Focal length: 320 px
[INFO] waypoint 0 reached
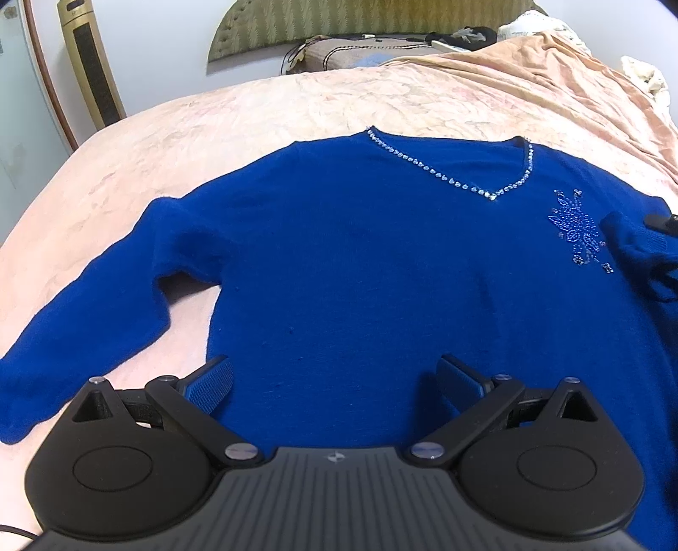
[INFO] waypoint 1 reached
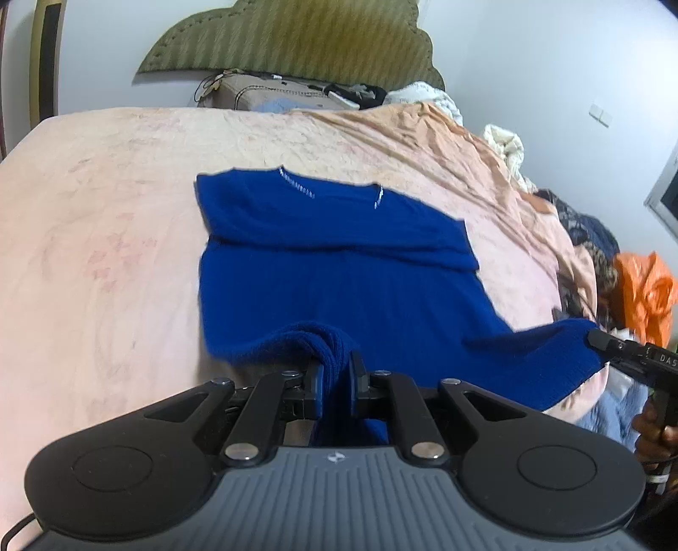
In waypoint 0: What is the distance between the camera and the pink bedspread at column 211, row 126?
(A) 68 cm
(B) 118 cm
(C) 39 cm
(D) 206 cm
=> C
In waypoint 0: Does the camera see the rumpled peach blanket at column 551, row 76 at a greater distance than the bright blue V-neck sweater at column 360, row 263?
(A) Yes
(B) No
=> A
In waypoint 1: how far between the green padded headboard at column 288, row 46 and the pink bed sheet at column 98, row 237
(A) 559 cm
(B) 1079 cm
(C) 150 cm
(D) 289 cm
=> C
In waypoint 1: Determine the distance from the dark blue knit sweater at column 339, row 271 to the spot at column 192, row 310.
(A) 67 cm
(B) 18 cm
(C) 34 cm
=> B
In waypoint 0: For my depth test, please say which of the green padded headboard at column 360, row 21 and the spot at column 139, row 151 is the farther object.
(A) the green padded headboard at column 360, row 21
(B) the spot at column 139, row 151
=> A
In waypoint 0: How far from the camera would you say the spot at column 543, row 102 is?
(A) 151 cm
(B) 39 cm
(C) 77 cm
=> B
